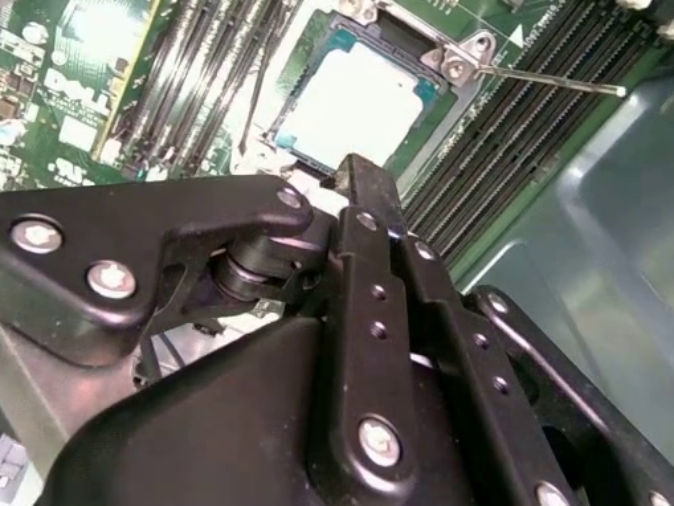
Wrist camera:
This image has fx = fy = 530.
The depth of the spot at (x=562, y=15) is 186 millimetres.
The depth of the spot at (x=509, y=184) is 228 millimetres.
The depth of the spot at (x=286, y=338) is 85 millimetres.
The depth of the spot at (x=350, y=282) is 95 millimetres.
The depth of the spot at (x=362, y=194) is 146 millimetres.
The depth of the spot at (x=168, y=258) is 91 millimetres.
